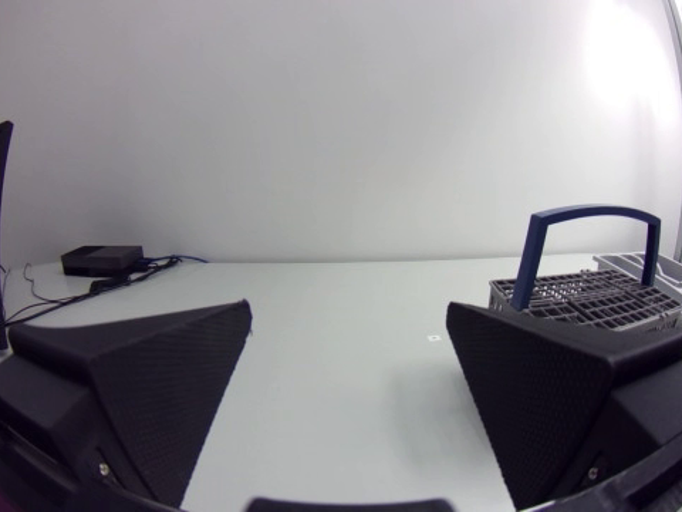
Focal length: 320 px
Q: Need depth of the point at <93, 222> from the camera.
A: approximately 0.768 meters
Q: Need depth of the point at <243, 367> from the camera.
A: approximately 0.385 meters
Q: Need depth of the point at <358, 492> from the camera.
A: approximately 0.211 meters
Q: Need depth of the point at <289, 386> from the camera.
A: approximately 0.353 meters
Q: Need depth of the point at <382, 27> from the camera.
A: approximately 0.634 meters
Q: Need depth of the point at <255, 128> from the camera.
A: approximately 0.709 meters
